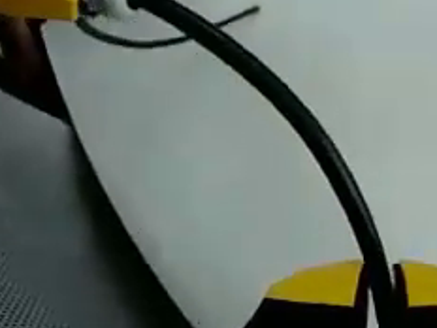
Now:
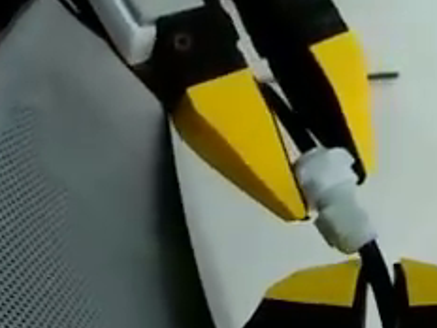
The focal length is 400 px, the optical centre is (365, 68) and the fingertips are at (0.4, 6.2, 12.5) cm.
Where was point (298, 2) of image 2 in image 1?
out of view
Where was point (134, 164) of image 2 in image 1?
[53, 179]
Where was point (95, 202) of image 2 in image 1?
[27, 219]
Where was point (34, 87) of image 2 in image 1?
out of view
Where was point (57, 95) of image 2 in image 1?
out of view
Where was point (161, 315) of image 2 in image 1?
[110, 299]
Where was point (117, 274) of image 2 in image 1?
[61, 274]
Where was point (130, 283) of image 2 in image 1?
[76, 279]
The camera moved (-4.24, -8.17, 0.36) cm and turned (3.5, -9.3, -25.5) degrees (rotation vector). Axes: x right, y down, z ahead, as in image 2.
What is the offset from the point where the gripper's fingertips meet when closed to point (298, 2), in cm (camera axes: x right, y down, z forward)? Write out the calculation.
Same point in image 1: out of view, so can't triangulate
Depth by eye ≈ 13.3 cm
Right of the camera = (x − centre x) × depth ÷ focal length = (298 − 365) × 13.3 ÷ 400 = -2.2 cm
Down from the camera = (y − centre y) × depth ÷ focal length = (2 − 68) × 13.3 ÷ 400 = -2.2 cm
From the fingertips = (right, down, depth) − fingertips = (-2.2, -2.2, 13.3) − (0.4, 6.2, 12.5) = (-2.6, -8.4, 0.8) cm
Between the fingers? no
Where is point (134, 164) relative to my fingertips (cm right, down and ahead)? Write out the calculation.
Same point in image 1: (53, 179)
Lens distortion: too large to triangulate
Depth by eye ≈ 28.0 cm
Right of the camera ≈ -18.8 cm
Down from the camera ≈ 7.8 cm
From the fingertips = (right, down, depth) − fingertips = (-18.8, 7.8, 28.0) − (0.4, 6.2, 12.5) = (-19.2, 1.6, 15.5) cm
Between the fingers? no
